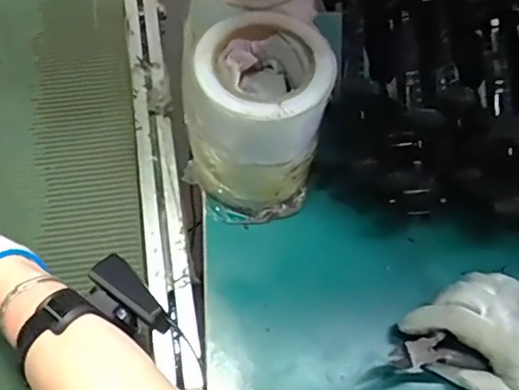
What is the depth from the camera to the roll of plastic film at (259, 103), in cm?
54.3
